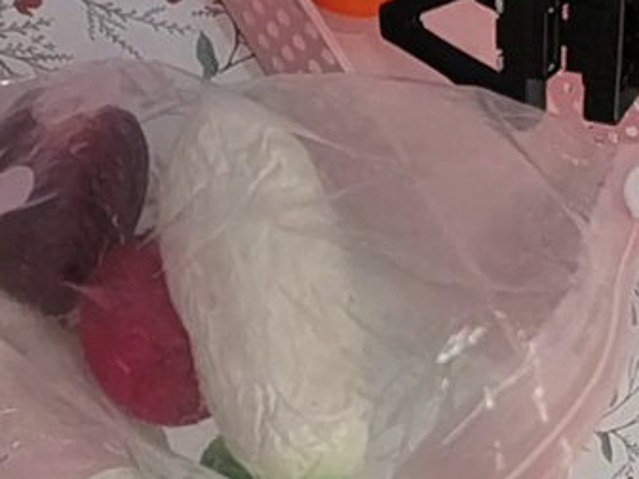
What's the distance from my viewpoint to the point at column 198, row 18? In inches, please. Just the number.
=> 13.5
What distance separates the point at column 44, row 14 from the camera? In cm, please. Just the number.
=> 30.8
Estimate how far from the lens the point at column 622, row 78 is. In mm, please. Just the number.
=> 216
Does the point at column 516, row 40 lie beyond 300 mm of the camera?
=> No.
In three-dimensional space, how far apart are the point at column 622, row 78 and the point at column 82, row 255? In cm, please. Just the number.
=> 20.0
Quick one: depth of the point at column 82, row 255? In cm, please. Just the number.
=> 20.3
